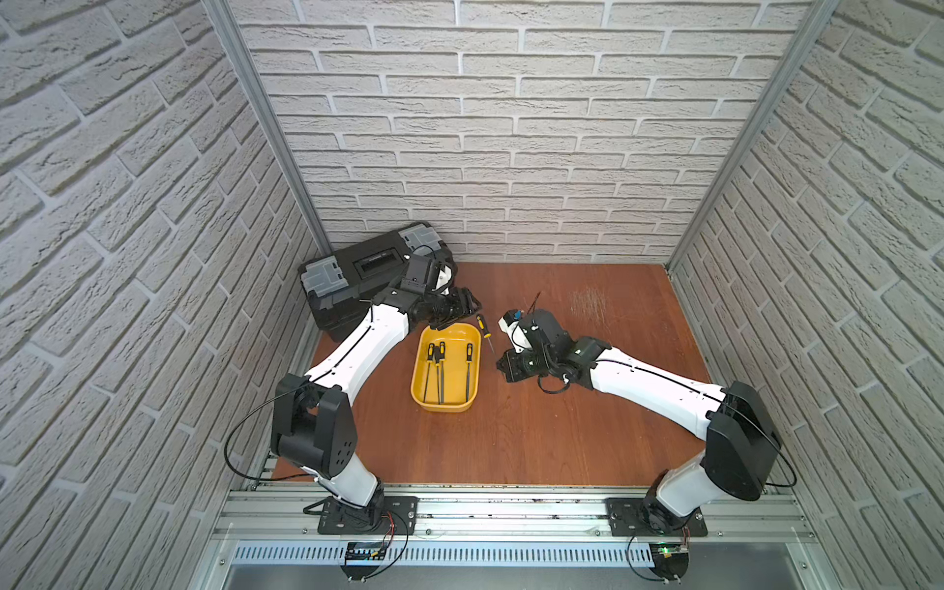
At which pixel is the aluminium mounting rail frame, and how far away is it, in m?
(461, 513), 0.772 m
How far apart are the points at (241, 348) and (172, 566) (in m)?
0.405
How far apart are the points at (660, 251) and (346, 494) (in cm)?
116.2
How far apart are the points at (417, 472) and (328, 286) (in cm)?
51.2
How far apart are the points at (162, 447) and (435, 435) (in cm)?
51.1
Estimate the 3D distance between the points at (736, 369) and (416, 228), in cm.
98.2
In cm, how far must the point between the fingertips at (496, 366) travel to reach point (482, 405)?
14.8
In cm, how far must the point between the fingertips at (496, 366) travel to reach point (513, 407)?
15.7
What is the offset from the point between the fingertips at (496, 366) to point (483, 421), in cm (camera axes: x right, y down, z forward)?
-3.2, 15.0, 6.0
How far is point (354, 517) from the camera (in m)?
0.689
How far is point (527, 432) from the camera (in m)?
0.874
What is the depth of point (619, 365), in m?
0.558
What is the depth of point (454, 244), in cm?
121.5
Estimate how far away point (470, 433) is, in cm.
87.2
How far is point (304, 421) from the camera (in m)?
0.480
